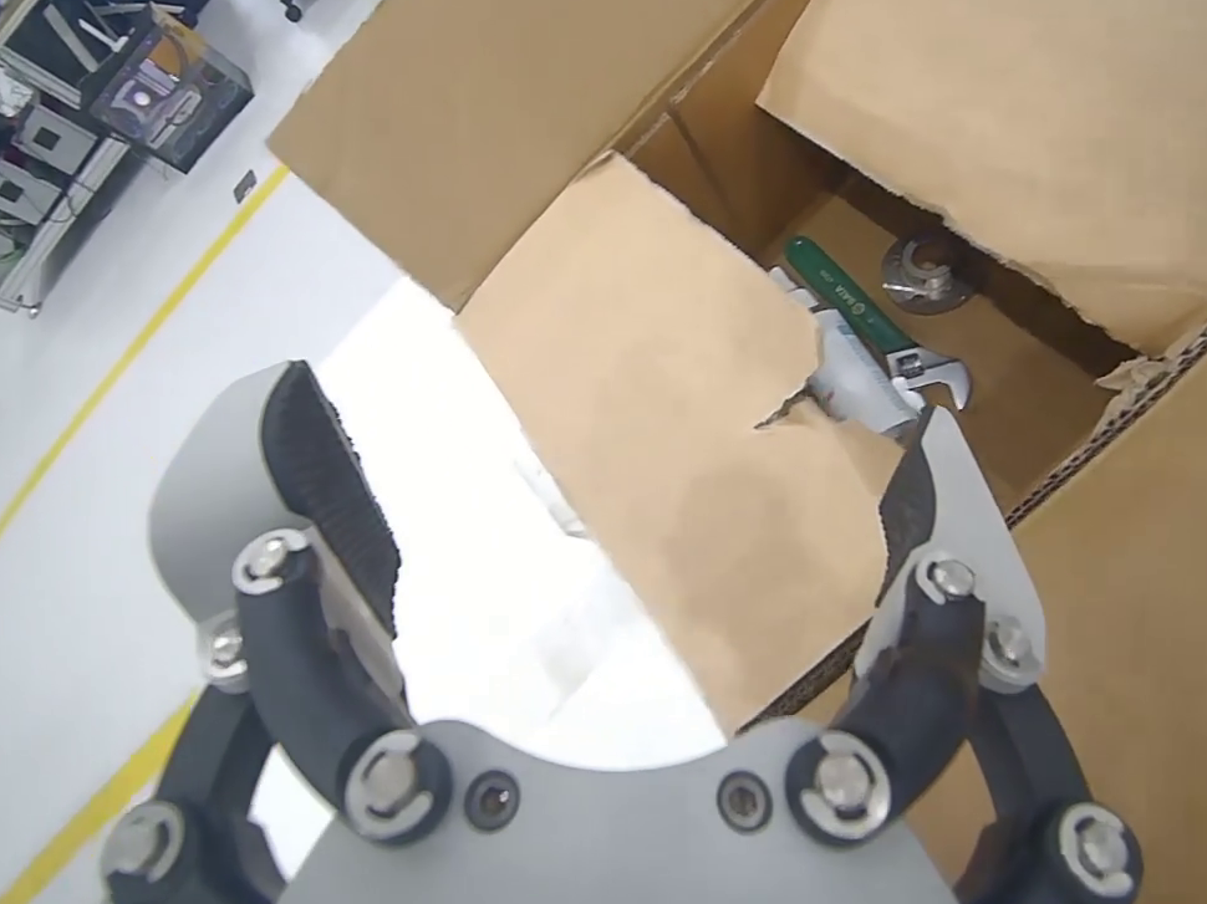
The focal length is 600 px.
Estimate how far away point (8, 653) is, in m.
1.95
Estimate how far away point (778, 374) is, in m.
0.22
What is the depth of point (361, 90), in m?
0.30
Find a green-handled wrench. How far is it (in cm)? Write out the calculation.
Pixel: (816, 269)
Opposite edges: (785, 254), (967, 401)
Size in the image = √((967 - 785)² + (401 - 254)²) = 234 px
Actual size ≈ 14.6 cm
Distance from the camera = focal length × actual size / size in the image = 600 × 14.6 / 234 = 37.4 cm
